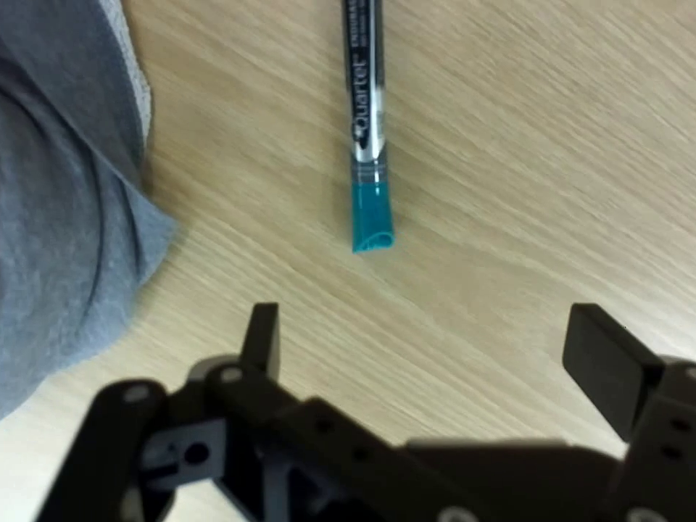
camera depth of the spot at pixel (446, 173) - 9.5 inches
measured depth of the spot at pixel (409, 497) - 2.9 inches
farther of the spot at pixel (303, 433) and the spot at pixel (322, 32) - the spot at pixel (322, 32)
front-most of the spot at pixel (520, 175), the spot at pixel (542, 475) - the spot at pixel (542, 475)
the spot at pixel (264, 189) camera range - 9.8 inches
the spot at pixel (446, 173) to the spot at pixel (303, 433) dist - 6.9 inches
